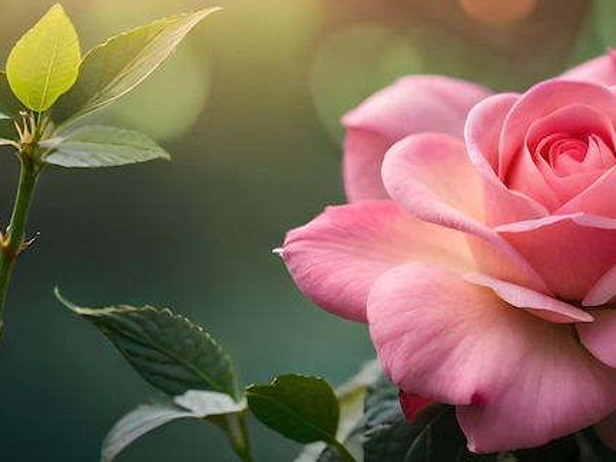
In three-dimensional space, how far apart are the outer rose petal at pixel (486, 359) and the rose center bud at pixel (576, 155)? 46 millimetres.
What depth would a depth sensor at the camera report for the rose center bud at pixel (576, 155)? 242 millimetres.
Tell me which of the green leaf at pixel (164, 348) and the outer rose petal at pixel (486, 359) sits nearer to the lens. The outer rose petal.
